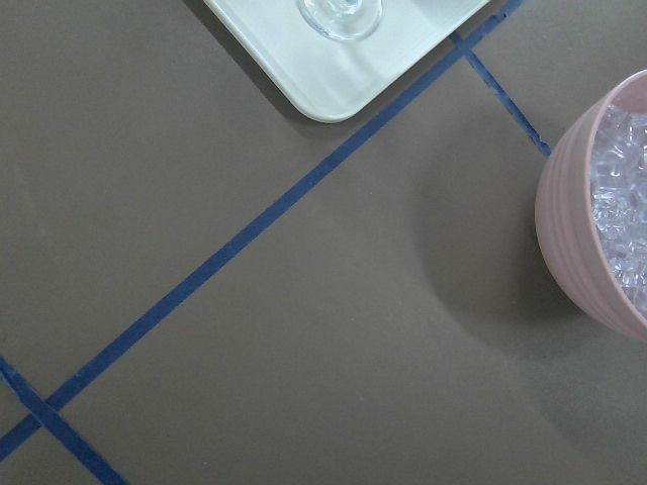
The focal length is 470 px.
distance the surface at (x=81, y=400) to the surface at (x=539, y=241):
32.7 centimeters
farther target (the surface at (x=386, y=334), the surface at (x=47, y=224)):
the surface at (x=386, y=334)
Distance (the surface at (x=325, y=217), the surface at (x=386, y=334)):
9.4 centimeters
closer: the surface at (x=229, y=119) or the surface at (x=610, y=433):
the surface at (x=229, y=119)
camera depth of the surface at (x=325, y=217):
33.3 centimeters
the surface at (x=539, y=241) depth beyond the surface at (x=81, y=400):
8.1 centimeters
